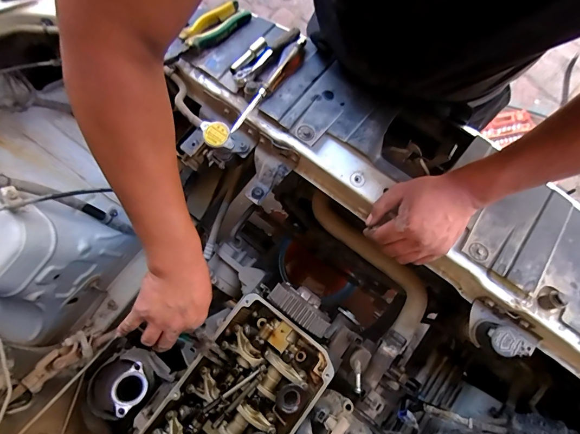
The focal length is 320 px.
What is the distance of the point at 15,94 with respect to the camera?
1.898ft

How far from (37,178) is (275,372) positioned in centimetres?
59.7

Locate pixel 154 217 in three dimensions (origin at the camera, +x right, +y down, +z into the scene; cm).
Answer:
(-15.3, 0.1, 36.1)

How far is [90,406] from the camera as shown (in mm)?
745

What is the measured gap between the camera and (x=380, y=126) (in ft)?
1.600

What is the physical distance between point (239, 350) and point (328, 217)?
0.878 ft

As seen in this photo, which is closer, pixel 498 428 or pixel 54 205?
pixel 498 428

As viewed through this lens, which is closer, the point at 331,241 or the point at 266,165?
the point at 266,165

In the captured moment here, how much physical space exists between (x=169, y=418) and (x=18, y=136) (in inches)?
23.46

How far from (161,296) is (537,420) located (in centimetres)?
62.4

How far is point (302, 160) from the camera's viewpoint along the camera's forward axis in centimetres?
50.0

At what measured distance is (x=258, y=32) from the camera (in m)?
0.540

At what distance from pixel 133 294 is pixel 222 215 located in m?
0.317

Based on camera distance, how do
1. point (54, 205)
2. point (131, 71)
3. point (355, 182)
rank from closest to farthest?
point (131, 71), point (355, 182), point (54, 205)

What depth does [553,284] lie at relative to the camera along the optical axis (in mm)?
432

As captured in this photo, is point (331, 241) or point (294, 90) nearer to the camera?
point (294, 90)

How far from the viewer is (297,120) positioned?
49.3cm

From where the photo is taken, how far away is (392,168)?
47.8 cm

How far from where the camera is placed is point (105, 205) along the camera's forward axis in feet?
2.344

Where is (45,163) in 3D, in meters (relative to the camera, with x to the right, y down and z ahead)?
(-0.499, -0.110, 0.654)

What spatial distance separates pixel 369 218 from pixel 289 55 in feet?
0.953

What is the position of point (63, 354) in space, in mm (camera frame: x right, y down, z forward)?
(-464, 281, 654)

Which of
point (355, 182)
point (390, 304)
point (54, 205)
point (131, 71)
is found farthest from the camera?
point (390, 304)
